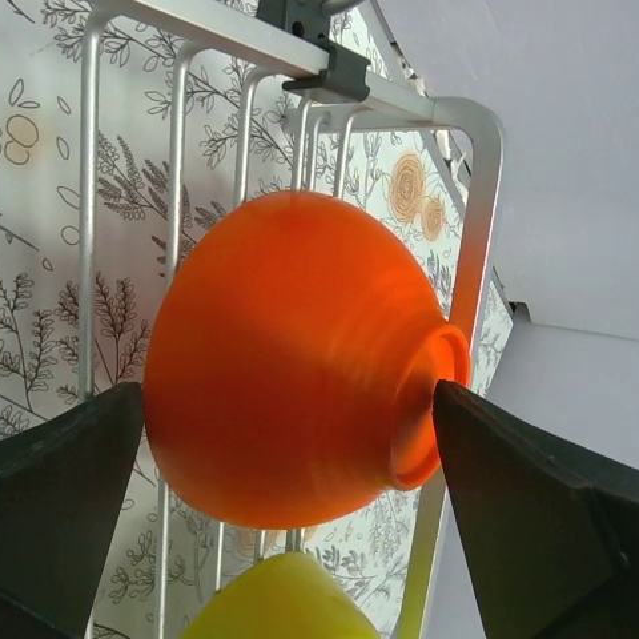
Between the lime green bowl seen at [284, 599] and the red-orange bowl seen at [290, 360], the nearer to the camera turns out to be the red-orange bowl.
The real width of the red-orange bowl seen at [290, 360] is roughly 8 cm.
